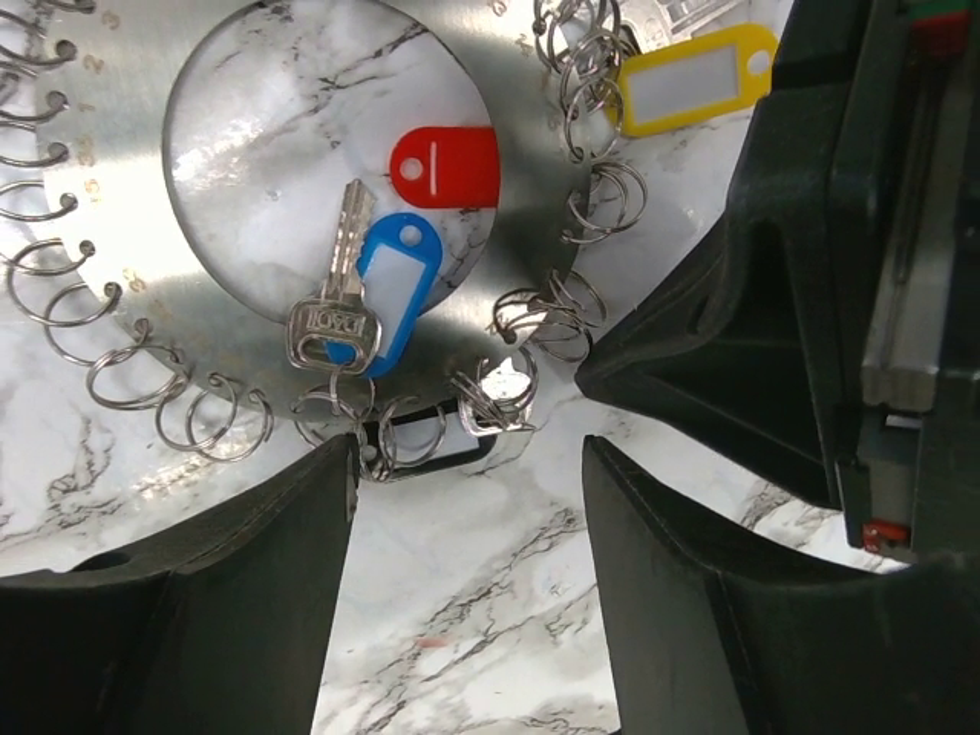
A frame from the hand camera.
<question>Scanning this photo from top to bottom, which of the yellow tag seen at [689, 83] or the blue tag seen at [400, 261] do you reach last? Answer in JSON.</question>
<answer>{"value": "the blue tag"}</answer>
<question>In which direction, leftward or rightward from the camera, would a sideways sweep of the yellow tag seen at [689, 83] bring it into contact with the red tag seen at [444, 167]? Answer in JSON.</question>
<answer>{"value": "leftward"}</answer>
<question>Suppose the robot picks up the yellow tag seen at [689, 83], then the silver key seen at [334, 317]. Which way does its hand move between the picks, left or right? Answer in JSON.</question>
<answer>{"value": "left"}</answer>
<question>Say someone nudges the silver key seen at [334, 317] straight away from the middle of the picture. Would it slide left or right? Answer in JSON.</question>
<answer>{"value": "left"}</answer>
